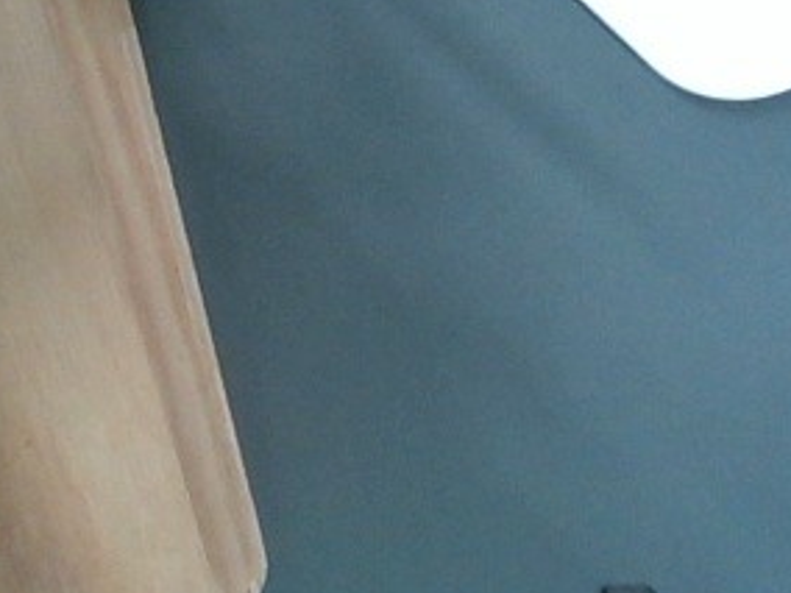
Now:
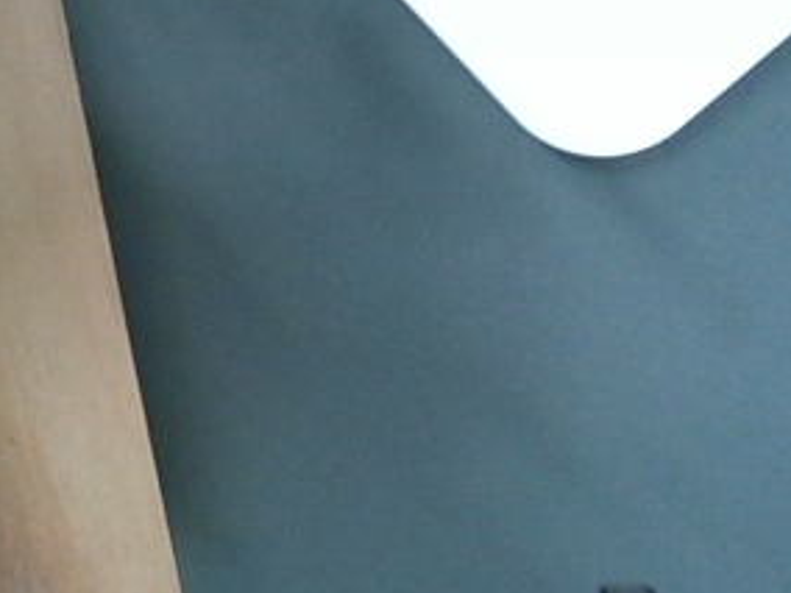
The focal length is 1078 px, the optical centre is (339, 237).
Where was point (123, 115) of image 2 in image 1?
[220, 86]
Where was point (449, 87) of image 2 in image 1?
[573, 36]
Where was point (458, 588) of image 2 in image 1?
[589, 552]
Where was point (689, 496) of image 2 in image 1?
out of view
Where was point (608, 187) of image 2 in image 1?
[742, 133]
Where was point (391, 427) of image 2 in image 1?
[516, 392]
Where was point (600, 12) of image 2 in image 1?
out of view
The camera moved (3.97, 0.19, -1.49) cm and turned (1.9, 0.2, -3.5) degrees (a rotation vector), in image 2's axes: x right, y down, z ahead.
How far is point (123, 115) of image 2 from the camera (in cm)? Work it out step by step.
In image 1: (220, 86)
Lens distortion: small
Without the rotation = (220, 86) rotated by (-1.9, -0.2, 3.5) degrees = (225, 115)
Shift in x = 225 - 123 = 102 px
Pixels from centre = 225 - 339 = -114 px
Depth = (focal length × move right - pixels from centre × move ahead) / shift = (1078 × 3.97 - (-114) × (-1.49)) / 102 = (4279.66 - 169.86) / 102 = 4109.8 / 102 = 40.3 cm
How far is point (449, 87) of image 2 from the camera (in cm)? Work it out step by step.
In image 1: (573, 36)
Lens distortion: small
Without the rotation = (573, 36) rotated by (-1.9, -0.2, 3.5) degrees = (578, 87)
Shift in x = 578 - 449 = 129 px
Pixels from centre = 578 - 339 = 239 px
Depth = (focal length × move right - pixels from centre × move ahead) / shift = (1078 × 3.97 - 239 × (-1.49)) / 129 = (4279.66 - (-356.11)) / 129 = 4635.77 / 129 = 35.9 cm
